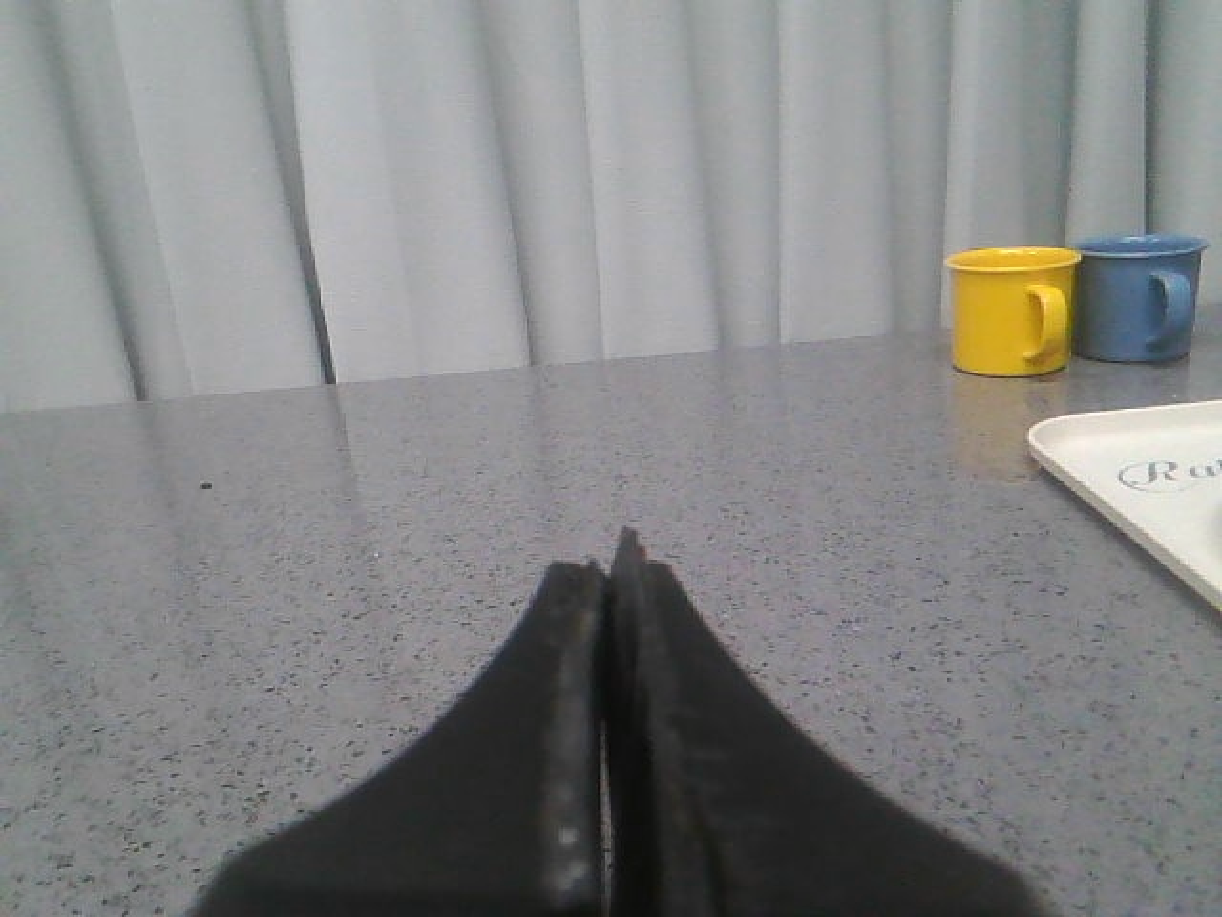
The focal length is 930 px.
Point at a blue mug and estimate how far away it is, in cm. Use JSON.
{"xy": [1135, 300], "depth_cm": 55.8}
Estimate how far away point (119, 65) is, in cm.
66.4
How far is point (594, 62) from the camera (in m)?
0.653
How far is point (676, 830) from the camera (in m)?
0.066
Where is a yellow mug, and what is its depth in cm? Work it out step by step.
Position in the image: (1012, 295)
Edge pixels: (953, 311), (1070, 311)
Apparent span = 1070 - 953 = 117 px
Real span ≈ 6.7 cm
Depth = focal length · real span / apparent span = 930 · 6.7 / 117 = 53.3 cm
